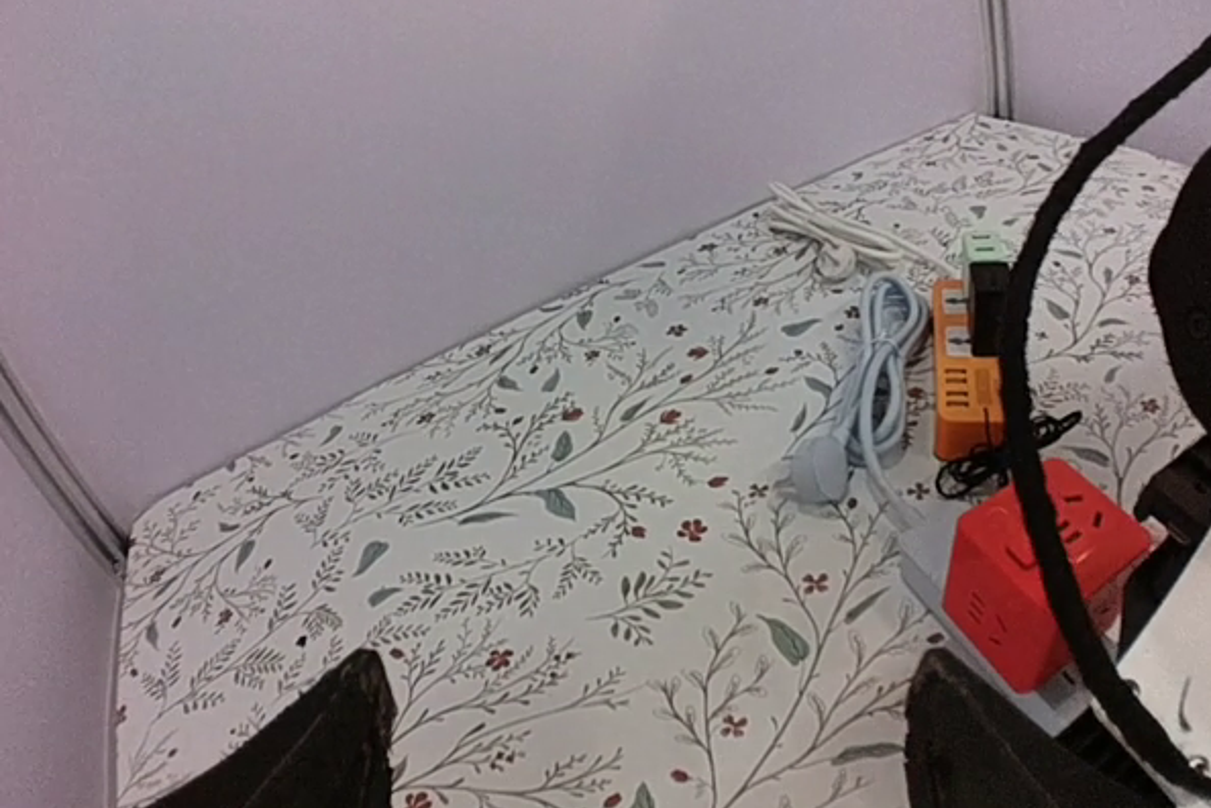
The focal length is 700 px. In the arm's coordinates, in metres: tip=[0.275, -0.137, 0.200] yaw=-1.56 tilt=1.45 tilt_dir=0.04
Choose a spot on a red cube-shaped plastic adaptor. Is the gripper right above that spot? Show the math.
Red cube-shaped plastic adaptor: at (993, 600)
Spot straight below the gripper: below the image
Offset right in the image ≈ 0.103 m
Offset up in the image ≈ 0.087 m
Image right, in the arm's axes = (cos(yaw), sin(yaw)) = (cos(-1.56), sin(-1.56)) = (0.011, -1.000)
Image up, in the arm's axes = (-sin(yaw), cos(yaw)) = (1.000, 0.011)
Move = offset right × image right + offset up × image up = 0.103 × (0.011, -1.000) + 0.087 × (1.000, 0.011) = (0.088, -0.102) m
Goal = tip + move = (0.275, -0.137) + (0.088, -0.102) = (0.363, -0.239) m
Length of the move = √(0.088² + (-0.102)²) = 0.135 m
Lined up (within 0.02 m)? 0.135 ≥ 0.02, so no
